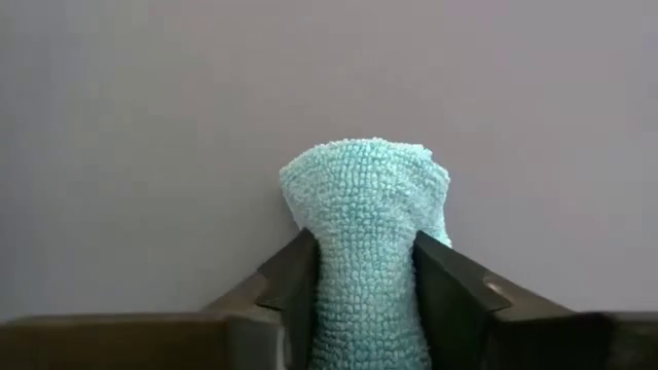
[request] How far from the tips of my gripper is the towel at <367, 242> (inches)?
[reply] 0.8
